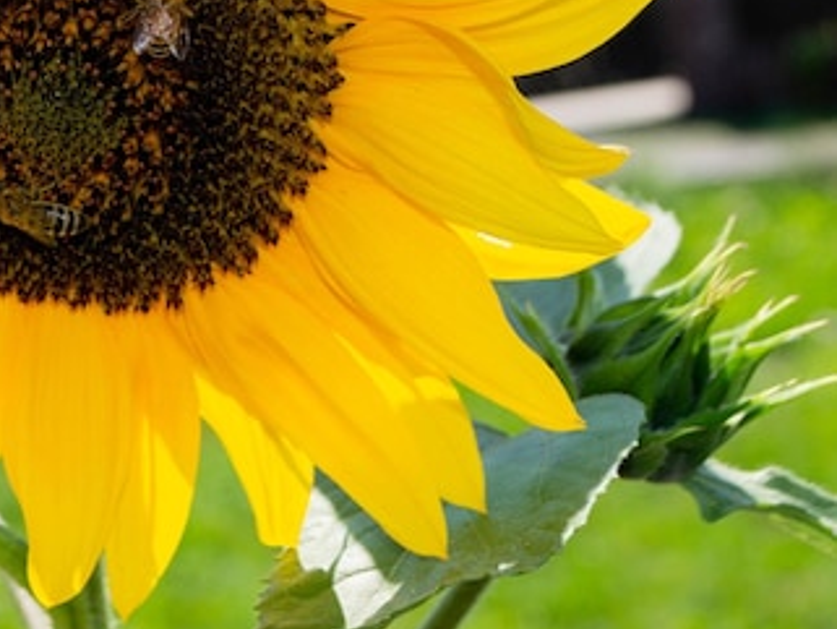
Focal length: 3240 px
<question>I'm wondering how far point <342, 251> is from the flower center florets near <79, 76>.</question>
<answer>~6 cm</answer>
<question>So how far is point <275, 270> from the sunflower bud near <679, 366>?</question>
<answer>~8 cm</answer>
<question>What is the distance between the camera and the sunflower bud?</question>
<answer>~57 cm</answer>
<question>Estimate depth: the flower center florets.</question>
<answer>~56 cm</answer>
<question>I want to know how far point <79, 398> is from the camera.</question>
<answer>~54 cm</answer>
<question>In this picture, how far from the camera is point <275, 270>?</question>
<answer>~54 cm</answer>
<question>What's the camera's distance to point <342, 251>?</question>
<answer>~53 cm</answer>
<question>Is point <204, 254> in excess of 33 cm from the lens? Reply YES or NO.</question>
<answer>YES</answer>
